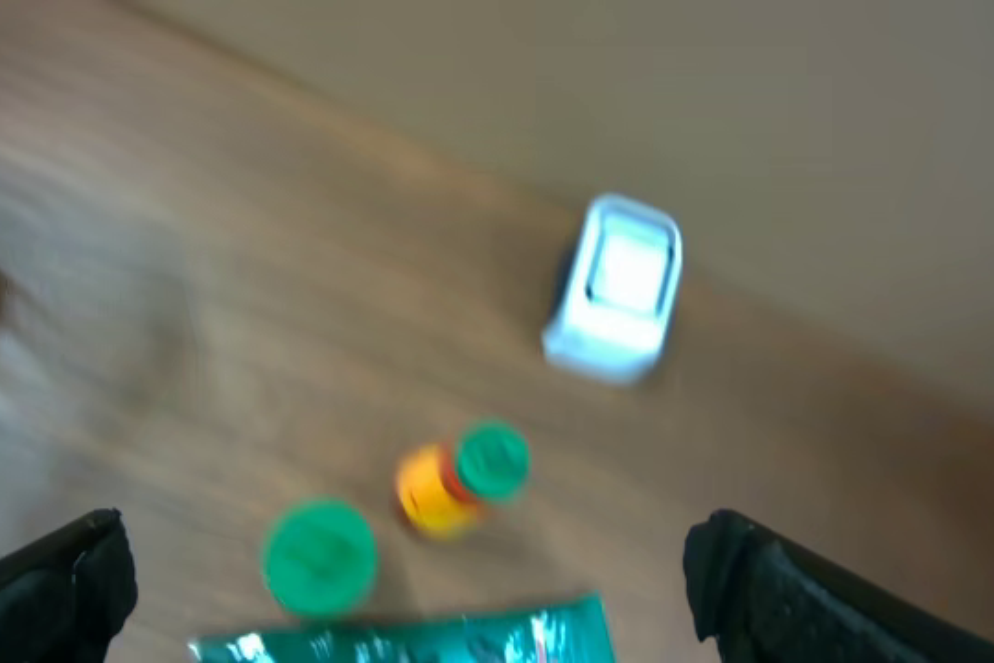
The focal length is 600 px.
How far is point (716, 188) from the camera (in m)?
0.526
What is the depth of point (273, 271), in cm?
50.9
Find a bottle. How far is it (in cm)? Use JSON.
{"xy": [461, 477], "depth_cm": 32.5}
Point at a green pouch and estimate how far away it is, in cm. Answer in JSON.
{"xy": [554, 634], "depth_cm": 42.9}
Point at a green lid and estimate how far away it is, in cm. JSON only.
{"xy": [321, 549], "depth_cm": 35.1}
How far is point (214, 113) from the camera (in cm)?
56.0
